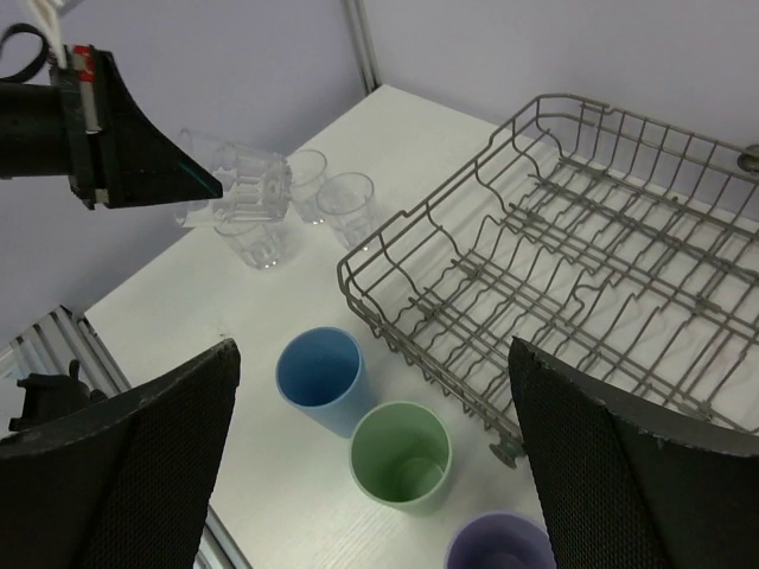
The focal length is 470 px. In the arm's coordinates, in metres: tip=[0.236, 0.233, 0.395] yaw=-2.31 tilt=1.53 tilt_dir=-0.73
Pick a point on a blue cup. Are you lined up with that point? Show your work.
Blue cup: at (323, 379)
Spot straight below the gripper: (455, 545)
Gap right in the picture ≈ -0.125 m
Gap up in the picture ≈ 0.161 m
Picture right, in the arm's axes = (cos(yaw), sin(yaw)) = (cos(-2.31), sin(-2.31)) = (-0.674, -0.739)
Picture up, in the arm's axes = (-sin(yaw), cos(yaw)) = (0.739, -0.674)
Move = gap right * picture right + gap up * picture up = -0.125 * (-0.674, -0.739) + 0.161 * (0.739, -0.674) = (0.203, -0.016) m
Target = tip + move = (0.236, 0.233) + (0.203, -0.016) = (0.439, 0.217) m
Distance to move = sqrt(0.203^2 + (-0.016)^2) = 0.204 m
Lined up (within 0.02 m)? 0.204 >= 0.02, so no
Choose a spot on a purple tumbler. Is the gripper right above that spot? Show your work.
Purple tumbler: at (499, 539)
Spot straight below the gripper: (455, 545)
Gap right in the picture ≈ 0.041 m
Gap up in the picture ≈ -0.005 m
Picture right, in the arm's axes = (cos(yaw), sin(yaw)) = (cos(-2.31), sin(-2.31)) = (-0.674, -0.739)
Picture up, in the arm's axes = (-sin(yaw), cos(yaw)) = (0.739, -0.674)
Move = gap right * picture right + gap up * picture up = 0.041 * (-0.674, -0.739) + (-0.005) * (0.739, -0.674) = (-0.031, -0.027) m
Target = tip + move = (0.236, 0.233) + (-0.031, -0.027) = (0.205, 0.206) m
Distance to move = sqrt((-0.031)^2 + (-0.027)^2) = 0.041 m
Lined up (within 0.02 m)? 0.041 >= 0.02, so no
